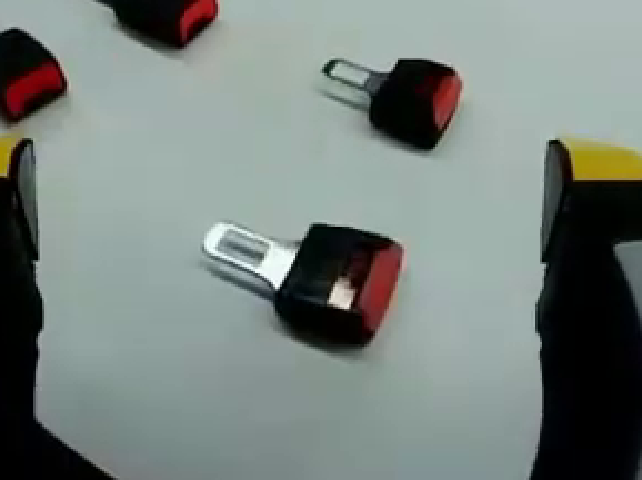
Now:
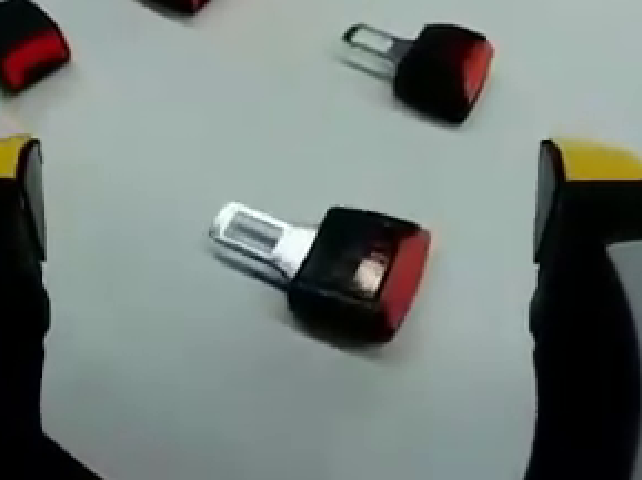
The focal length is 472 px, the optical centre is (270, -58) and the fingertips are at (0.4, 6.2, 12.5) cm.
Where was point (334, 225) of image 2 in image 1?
[315, 240]
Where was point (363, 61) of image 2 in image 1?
[341, 92]
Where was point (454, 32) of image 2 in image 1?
[425, 66]
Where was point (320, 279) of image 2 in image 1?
[303, 288]
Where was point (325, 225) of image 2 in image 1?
[307, 240]
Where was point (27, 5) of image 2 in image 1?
[24, 37]
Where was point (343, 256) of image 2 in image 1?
[324, 268]
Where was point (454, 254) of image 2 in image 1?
[425, 266]
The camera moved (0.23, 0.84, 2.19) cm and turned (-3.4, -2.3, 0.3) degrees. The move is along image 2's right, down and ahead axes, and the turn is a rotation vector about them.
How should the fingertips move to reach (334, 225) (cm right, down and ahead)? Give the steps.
Match in image 1: (315, 240)
Lens distortion: too large to triangulate
Depth by eye ≈ 16.4 cm
Right of the camera ≈ 2.6 cm
Down from the camera ≈ 11.4 cm
Offset = (right, down, depth) − fingertips = (2.6, 11.4, 16.4) − (0.4, 6.2, 12.5) = (2.2, 5.2, 3.9) cm
Between the fingers? no
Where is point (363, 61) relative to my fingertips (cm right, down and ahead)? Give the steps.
Match in image 1: (341, 92)
Lens distortion: small
Without the rotation = (341, 92) rotated by (3.4, 2.3, -0.3) degrees = (360, 62)
Shift in x = 360 − 363 = -3 px, too small to triangulate
Depth by eye ≈ 28.6 cm
Right of the camera ≈ 5.8 cm
Down from the camera ≈ 7.5 cm
Offset = (right, down, depth) − fingertips = (5.8, 7.5, 28.6) − (0.4, 6.2, 12.5) = (5.4, 1.3, 16.1) cm
Between the fingers? no
